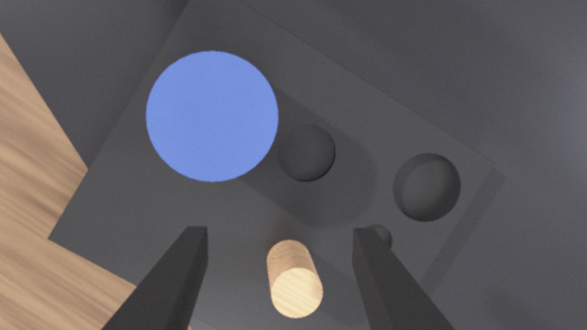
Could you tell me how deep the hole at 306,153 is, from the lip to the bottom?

0.4 centimetres

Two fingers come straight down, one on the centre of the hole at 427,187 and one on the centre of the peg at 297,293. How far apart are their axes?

9.1 centimetres

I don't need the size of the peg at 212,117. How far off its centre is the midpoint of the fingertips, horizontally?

4.9 centimetres

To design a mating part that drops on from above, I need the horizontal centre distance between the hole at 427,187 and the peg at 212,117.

12.7 centimetres

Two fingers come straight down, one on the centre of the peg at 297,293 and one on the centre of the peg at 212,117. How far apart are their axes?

9.6 centimetres

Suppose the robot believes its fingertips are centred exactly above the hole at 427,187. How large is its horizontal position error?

9.4 centimetres

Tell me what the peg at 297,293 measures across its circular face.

2.5 centimetres

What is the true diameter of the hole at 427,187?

4.1 centimetres

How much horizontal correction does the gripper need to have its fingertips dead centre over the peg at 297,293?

4.7 centimetres

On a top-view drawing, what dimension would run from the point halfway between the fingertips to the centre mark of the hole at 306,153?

2.9 centimetres

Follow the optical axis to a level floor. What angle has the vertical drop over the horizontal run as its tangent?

78 degrees

